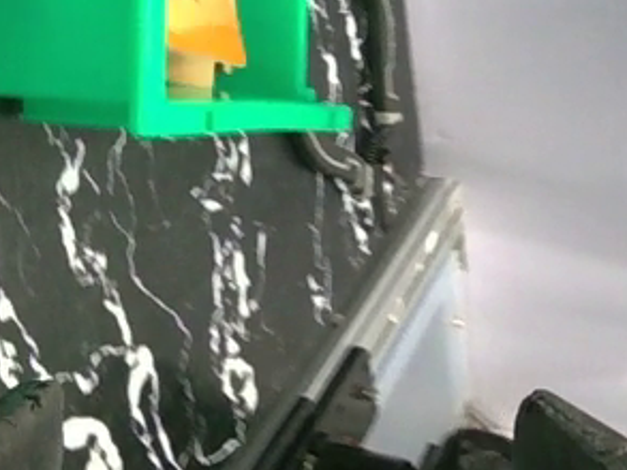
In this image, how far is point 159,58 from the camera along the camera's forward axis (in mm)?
265

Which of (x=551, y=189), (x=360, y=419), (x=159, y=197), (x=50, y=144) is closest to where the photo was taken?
(x=50, y=144)

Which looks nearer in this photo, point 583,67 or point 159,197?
point 159,197

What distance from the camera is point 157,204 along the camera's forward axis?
405 millimetres

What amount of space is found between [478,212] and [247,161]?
331mm

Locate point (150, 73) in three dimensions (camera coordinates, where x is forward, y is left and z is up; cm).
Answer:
(26.2, 4.6, 4.5)

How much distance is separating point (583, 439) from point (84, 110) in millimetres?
219

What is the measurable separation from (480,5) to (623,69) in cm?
10.5

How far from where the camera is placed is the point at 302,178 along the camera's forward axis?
0.53m

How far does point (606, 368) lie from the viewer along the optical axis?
31.44 inches

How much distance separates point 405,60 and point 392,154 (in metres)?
0.07

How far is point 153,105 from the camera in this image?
0.869ft

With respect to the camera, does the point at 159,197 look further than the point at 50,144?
Yes

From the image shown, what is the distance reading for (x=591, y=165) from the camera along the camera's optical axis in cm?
68.1

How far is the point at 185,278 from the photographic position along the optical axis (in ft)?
1.42

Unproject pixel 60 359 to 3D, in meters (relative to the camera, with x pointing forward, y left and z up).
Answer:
(0.362, 0.100, -0.050)

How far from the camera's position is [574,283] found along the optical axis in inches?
29.81

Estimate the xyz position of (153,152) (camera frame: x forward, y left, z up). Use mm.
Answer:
(399, 69, 35)

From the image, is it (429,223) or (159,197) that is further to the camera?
(429,223)

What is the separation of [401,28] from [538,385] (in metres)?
0.38

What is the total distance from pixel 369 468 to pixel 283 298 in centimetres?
11.3

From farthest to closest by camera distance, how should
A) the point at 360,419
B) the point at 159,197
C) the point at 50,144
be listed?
the point at 360,419
the point at 159,197
the point at 50,144

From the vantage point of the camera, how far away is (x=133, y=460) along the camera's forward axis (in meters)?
0.41
